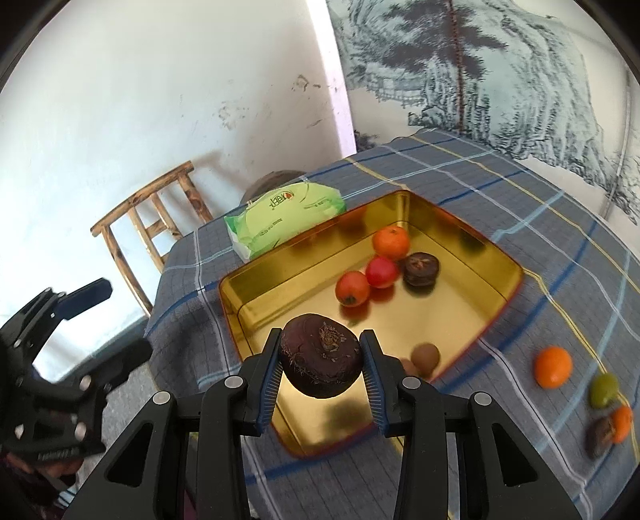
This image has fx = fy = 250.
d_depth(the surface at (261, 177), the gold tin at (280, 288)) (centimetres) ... 67.3
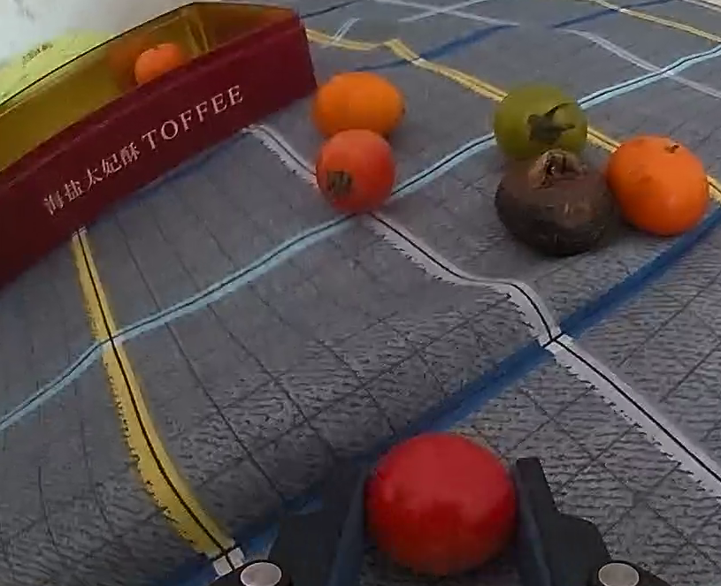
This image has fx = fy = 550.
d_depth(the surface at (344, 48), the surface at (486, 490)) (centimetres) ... 25.3
